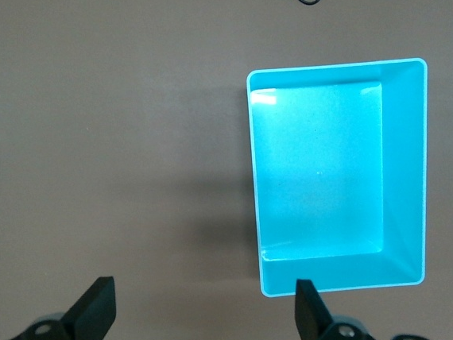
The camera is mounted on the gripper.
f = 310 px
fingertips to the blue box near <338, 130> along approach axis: 14.3 in
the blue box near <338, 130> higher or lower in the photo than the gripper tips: higher
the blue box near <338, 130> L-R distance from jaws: 7.9 in right
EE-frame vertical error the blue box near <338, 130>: 3.7 in up
